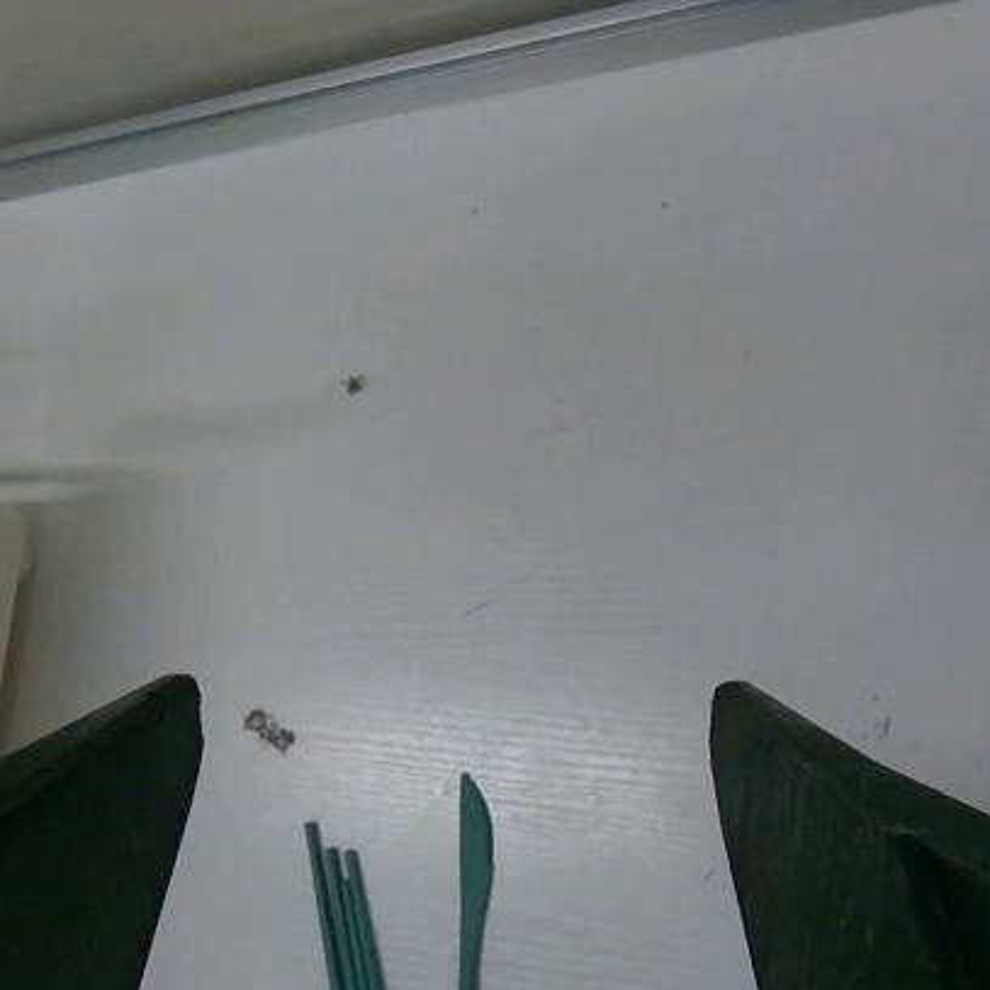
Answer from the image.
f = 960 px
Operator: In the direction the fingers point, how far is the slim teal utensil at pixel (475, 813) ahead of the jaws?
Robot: 9.7 centimetres
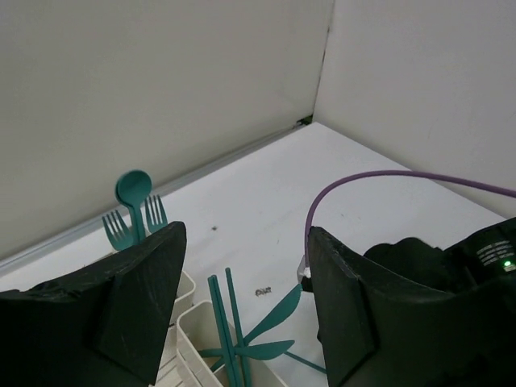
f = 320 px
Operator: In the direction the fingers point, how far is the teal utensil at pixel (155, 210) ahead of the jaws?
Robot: 13.9 centimetres
